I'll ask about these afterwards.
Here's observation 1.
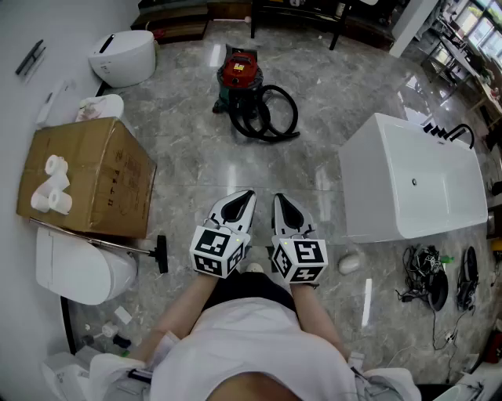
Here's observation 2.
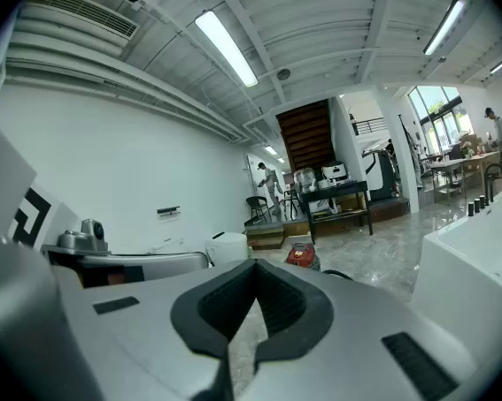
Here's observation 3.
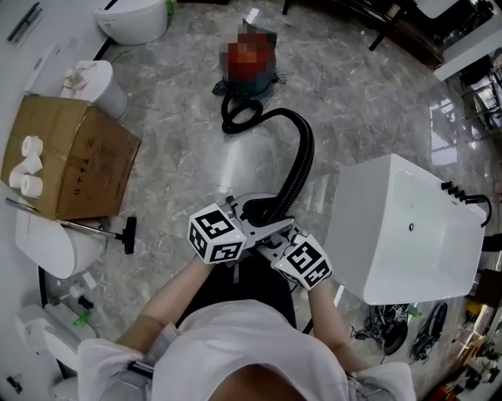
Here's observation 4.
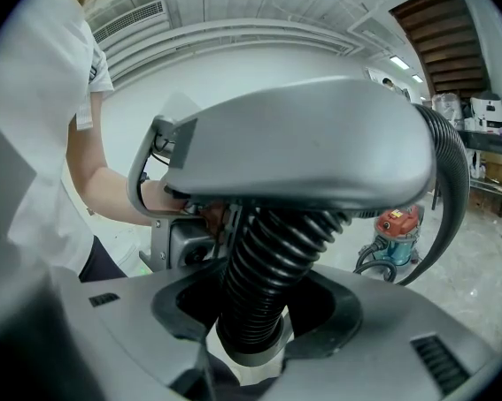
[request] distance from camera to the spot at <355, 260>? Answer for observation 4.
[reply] 0.84m.
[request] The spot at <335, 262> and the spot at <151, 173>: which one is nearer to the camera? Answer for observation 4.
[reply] The spot at <335, 262>.
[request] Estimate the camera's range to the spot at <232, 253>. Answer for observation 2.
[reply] 1.81m.
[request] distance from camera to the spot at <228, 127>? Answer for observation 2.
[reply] 2.73m.
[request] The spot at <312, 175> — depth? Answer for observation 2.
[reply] 3.21m.
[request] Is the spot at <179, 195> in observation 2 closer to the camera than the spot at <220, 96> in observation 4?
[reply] No.
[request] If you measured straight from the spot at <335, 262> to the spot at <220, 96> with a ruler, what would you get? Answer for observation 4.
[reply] 2.21m.
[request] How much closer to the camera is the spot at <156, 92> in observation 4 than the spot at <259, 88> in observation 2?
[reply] 0.75m.
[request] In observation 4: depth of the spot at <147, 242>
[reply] 1.47m.
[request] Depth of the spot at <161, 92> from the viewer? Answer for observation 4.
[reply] 1.27m.
